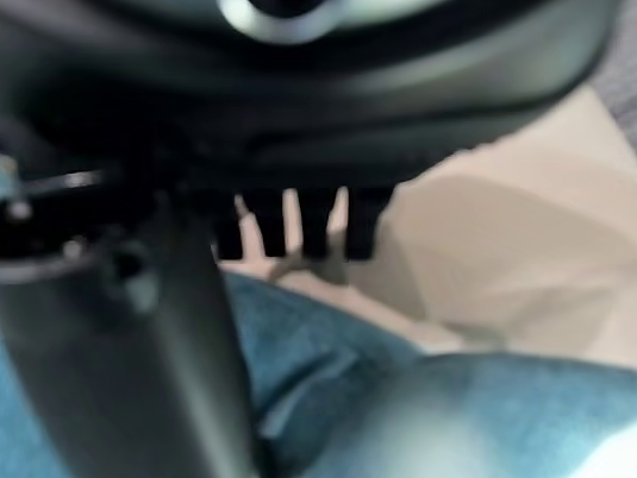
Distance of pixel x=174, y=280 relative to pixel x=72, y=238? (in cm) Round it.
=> 2 centimetres
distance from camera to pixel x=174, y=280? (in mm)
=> 66 millimetres
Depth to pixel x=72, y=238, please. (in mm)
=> 64 millimetres
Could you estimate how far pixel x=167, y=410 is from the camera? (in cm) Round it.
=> 7 centimetres
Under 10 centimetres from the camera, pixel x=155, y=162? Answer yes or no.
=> yes
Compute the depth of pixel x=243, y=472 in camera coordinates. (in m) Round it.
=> 0.09 metres
